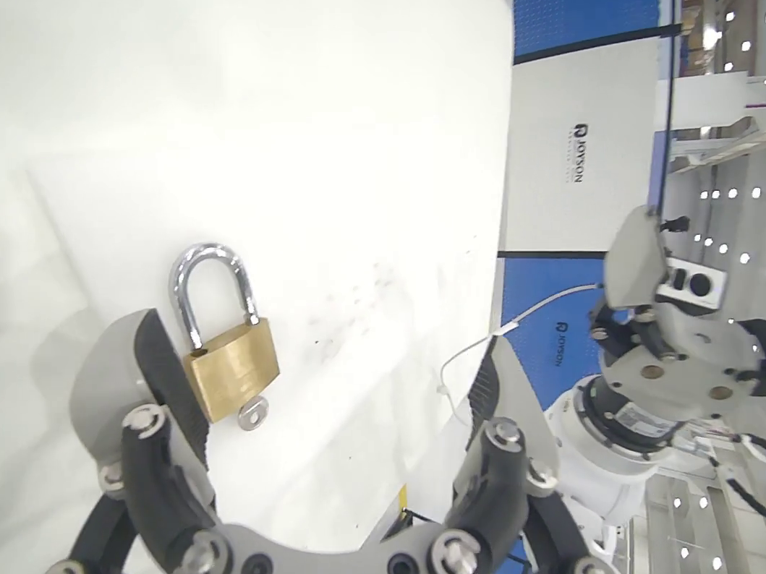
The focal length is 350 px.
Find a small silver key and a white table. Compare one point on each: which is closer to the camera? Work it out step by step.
Small silver key: at (249, 414), depth ~ 18.7 cm
White table: at (249, 95), depth ~ 15.7 cm
Compare the depths: 15.7 < 18.7
Closer to the camera: white table
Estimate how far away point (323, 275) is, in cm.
22.5
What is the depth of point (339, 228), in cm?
23.0
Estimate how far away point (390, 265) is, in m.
0.30
